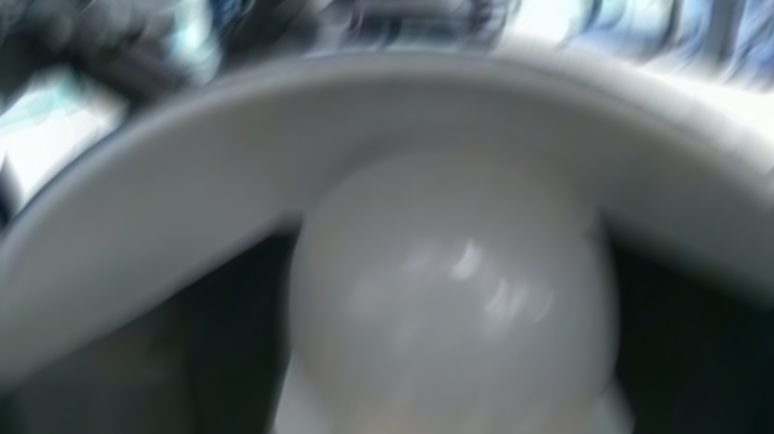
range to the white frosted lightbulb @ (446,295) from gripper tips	2.8 cm
